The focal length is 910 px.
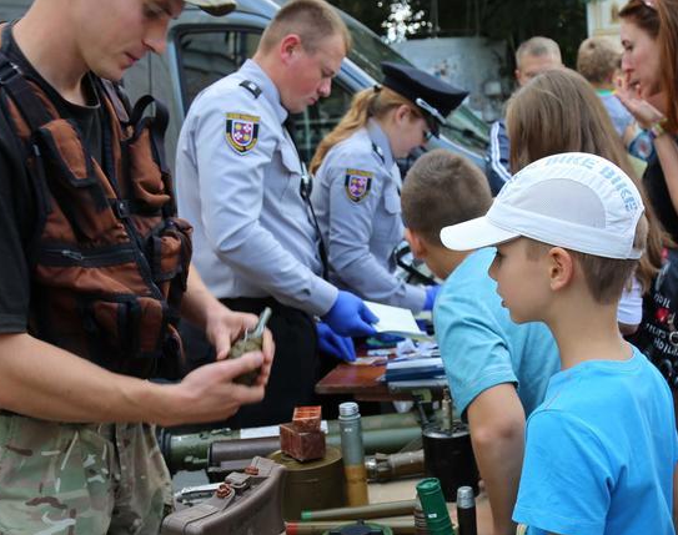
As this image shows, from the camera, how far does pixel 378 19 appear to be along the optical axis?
53.7 feet

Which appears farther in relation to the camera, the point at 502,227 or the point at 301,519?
the point at 301,519

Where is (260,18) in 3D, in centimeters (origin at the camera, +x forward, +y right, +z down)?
(490, -42, -133)

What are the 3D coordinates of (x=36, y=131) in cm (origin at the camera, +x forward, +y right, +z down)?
(161, -52, -24)

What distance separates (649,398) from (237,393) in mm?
749

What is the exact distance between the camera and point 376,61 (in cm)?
539

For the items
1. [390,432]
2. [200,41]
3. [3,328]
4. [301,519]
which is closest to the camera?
[3,328]

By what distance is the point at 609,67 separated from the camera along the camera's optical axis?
4.48 metres

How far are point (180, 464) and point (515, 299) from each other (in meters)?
1.36

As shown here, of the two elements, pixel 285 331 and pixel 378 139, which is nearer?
pixel 285 331

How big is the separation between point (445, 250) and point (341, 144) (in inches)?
62.9

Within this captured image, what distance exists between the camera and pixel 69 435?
5.59 feet

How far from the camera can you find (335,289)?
326cm

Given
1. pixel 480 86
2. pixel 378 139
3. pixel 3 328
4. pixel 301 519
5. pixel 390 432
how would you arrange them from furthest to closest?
pixel 480 86
pixel 378 139
pixel 390 432
pixel 301 519
pixel 3 328

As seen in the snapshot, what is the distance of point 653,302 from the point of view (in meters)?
2.58

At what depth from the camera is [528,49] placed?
512cm

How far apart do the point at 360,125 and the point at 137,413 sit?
8.48ft

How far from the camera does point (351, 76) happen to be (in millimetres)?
4962

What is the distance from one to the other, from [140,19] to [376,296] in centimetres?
226

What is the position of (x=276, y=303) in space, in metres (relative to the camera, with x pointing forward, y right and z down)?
(3.31, -0.22, 0.13)

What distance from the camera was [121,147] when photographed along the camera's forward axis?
1.92 m

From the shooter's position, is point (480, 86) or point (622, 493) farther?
point (480, 86)

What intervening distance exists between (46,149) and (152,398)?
1.55ft
